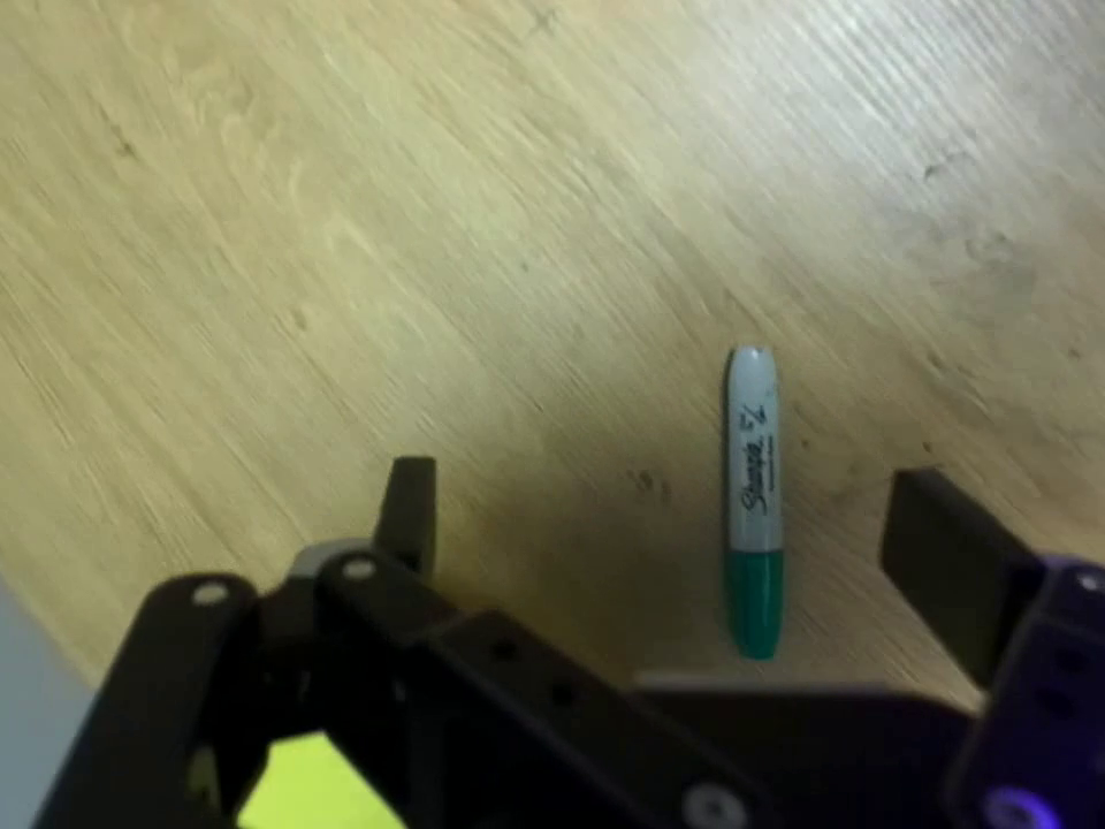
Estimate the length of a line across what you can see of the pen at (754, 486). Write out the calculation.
Real span ≈ 13.5 cm
Edges: (754, 347), (754, 658)
Apparent span = 658 − 347 = 311 px
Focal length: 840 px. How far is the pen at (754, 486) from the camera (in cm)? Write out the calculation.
Depth = focal length × real span / apparent span = 840 × 13.5 / 311 = 36.5 cm
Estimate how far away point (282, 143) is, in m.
0.39
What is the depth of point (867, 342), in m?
0.33
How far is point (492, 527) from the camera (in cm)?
39.7
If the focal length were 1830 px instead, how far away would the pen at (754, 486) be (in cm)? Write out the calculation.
Depth = focal length × real span / apparent span = 1830 × 13.5 / 311 = 79.4 cm
